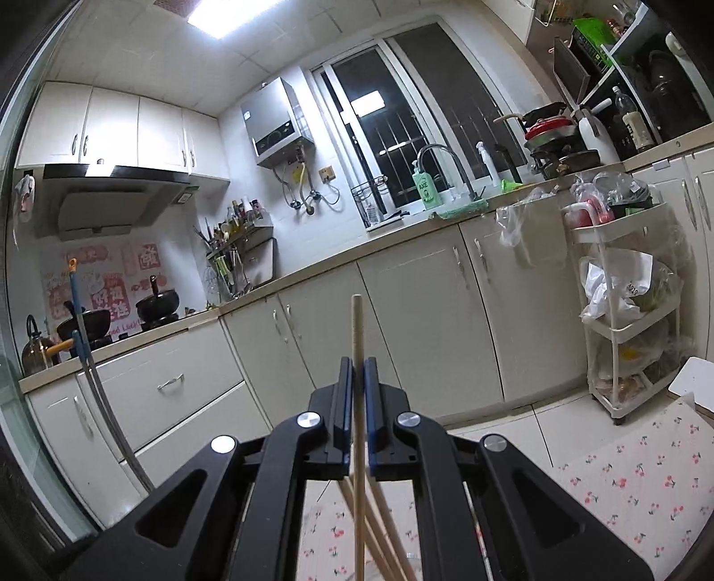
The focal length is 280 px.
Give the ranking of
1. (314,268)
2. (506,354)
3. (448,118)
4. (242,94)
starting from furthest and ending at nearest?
(242,94) > (448,118) > (314,268) > (506,354)

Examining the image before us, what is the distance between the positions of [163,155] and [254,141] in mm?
588

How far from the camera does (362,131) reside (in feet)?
4.948

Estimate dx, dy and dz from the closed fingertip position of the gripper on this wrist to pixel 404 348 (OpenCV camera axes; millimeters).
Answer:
(163, 138, 846)

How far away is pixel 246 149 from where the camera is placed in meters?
1.630

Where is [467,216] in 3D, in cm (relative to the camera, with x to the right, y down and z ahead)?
(34.5, -26.5, 80.4)

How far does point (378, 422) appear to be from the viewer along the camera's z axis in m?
0.081

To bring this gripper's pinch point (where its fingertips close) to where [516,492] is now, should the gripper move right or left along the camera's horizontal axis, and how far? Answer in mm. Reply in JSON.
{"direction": "right", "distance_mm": 39}

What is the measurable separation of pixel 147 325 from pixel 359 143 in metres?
1.602

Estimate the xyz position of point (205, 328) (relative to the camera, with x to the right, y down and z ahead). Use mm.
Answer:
(-709, 133, 1127)

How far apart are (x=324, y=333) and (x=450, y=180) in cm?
108.5

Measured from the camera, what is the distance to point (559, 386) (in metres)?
0.802

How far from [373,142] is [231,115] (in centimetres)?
119.0

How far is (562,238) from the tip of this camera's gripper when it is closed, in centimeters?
78.6

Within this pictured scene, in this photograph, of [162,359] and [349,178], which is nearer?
[162,359]

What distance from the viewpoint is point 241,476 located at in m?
0.062

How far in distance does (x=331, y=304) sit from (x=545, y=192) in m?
0.862

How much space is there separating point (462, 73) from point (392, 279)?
148.0 centimetres

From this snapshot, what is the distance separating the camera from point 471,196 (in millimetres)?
1169

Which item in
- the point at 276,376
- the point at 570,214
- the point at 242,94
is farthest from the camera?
the point at 242,94

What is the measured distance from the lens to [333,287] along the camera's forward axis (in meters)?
1.015

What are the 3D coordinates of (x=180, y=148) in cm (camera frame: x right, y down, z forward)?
(-115.8, -98.2, 130.4)

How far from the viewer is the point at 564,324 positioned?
2.425 ft

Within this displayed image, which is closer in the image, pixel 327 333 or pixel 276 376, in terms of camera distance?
pixel 327 333

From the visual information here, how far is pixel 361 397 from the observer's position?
0.114m

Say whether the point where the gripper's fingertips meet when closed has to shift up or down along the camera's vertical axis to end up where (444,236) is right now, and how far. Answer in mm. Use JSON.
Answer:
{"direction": "up", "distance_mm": 243}

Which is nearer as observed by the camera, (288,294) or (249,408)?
(288,294)
